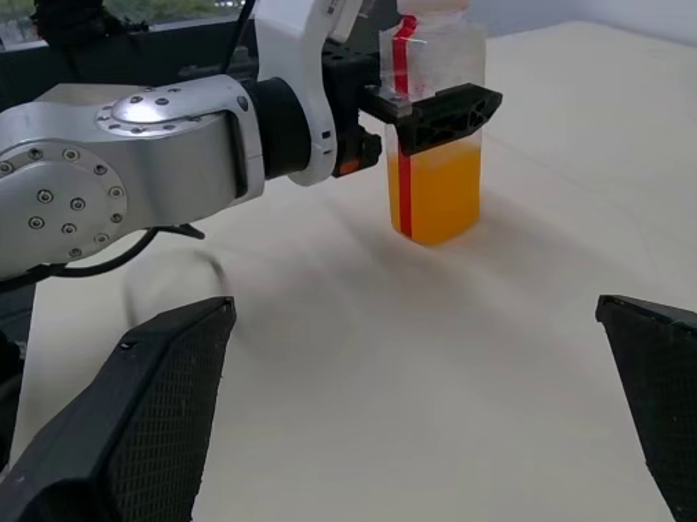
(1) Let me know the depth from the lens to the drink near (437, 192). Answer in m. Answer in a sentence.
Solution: I'd estimate 0.348 metres.
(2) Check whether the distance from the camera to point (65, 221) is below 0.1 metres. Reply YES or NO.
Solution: NO
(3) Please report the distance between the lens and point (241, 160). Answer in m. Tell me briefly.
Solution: About 0.262 metres from the camera.
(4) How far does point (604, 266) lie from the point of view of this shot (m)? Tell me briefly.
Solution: Looks like 0.328 metres.
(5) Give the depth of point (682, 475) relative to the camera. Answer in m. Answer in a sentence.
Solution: I'd say 0.077 metres.
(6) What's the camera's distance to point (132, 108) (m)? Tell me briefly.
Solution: 0.242 metres, roughly.
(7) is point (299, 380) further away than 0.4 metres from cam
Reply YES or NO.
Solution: NO
